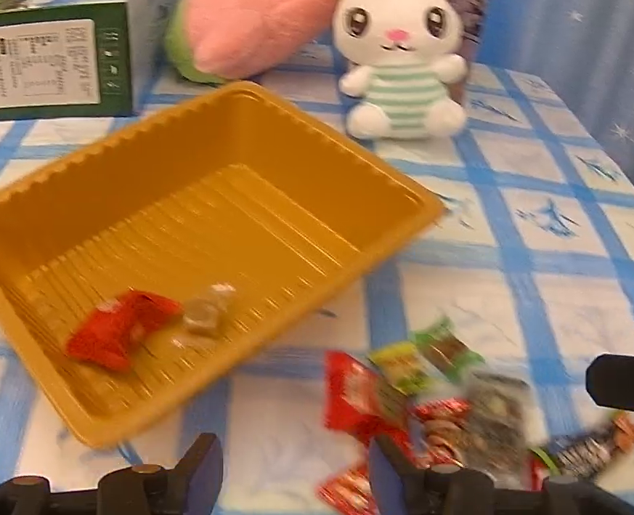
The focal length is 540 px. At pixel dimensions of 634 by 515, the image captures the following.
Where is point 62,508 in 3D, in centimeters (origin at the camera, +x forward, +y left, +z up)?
(8.1, 4.5, -4.4)

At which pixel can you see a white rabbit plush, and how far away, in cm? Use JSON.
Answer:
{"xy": [402, 51], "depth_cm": 48.1}

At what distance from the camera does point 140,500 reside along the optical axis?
0.081 meters

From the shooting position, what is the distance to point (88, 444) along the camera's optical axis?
0.707ft

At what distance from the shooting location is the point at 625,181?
1.842ft

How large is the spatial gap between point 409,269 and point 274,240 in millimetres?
104

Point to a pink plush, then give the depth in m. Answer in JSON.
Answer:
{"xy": [253, 24], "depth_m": 0.528}

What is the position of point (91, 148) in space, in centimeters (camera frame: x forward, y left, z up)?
(36.7, 16.3, 8.2)

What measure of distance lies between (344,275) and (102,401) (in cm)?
16.1

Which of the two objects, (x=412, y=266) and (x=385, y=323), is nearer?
(x=385, y=323)

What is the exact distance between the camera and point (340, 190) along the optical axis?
0.408m

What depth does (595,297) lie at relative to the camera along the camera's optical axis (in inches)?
16.30

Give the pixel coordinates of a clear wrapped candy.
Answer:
(207, 312)

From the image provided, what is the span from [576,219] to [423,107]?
7.24 inches

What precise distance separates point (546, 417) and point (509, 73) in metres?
0.591

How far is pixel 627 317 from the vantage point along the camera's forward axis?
402 millimetres

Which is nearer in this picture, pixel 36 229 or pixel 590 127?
pixel 36 229

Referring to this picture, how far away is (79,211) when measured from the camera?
14.64 inches

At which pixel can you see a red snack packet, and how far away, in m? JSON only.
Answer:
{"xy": [118, 331], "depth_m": 0.304}

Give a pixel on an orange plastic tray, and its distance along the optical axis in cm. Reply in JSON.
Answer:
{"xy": [375, 181], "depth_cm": 38.7}

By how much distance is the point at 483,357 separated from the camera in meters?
0.355

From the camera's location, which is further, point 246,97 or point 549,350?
point 246,97

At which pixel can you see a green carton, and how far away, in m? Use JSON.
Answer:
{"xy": [57, 43], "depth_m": 0.463}
